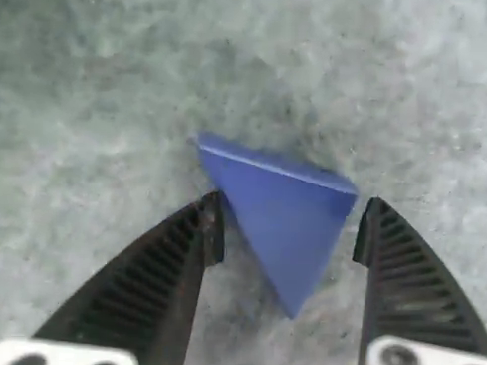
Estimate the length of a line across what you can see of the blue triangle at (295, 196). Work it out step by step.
Physical size ≈ 3.2 cm
Opposite edges: (240, 229), (336, 173)
Apparent size = √((336 - 240)² + (229 - 173)²) = 111 px
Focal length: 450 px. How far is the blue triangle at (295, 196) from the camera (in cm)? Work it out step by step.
Depth = focal length · physical size / apparent size = 450 · 3.2 / 111 = 13.0 cm
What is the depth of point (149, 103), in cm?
11.4
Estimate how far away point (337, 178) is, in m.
0.130
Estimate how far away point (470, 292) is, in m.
0.161
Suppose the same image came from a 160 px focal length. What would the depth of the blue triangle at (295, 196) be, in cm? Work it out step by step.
Depth = focal length · physical size / apparent size = 160 · 3.2 / 111 = 4.6 cm
